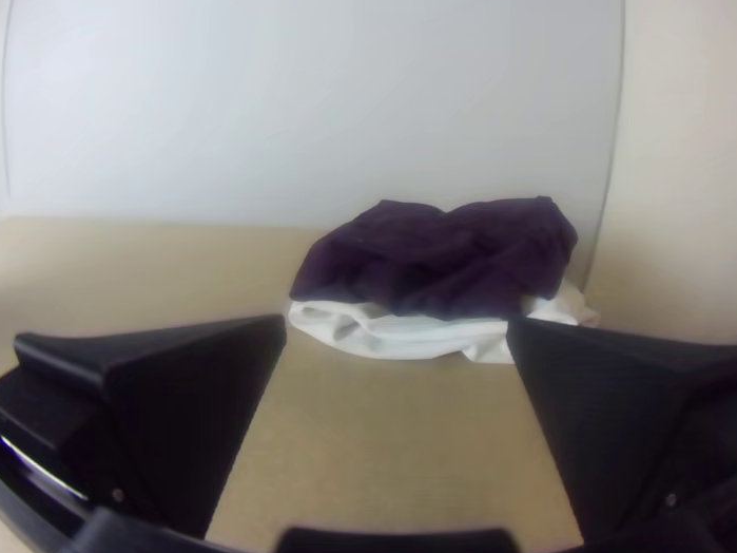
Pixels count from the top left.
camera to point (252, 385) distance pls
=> 9.0 cm
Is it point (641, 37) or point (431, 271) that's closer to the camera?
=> point (431, 271)
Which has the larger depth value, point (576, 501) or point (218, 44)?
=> point (218, 44)
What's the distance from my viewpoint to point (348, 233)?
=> 36.6 cm
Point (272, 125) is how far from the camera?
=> 66.7 cm
